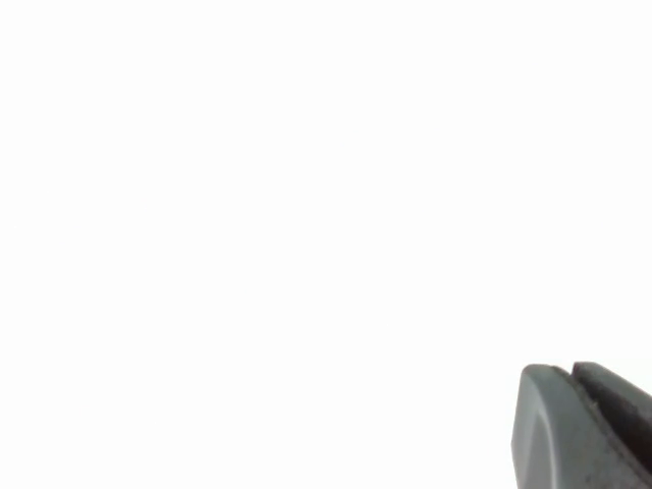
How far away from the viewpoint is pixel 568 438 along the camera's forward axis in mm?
85

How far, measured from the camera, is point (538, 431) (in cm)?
9.8

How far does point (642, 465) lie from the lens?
0.084m

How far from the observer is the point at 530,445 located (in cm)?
10.3

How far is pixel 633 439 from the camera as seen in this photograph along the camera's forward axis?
89 millimetres
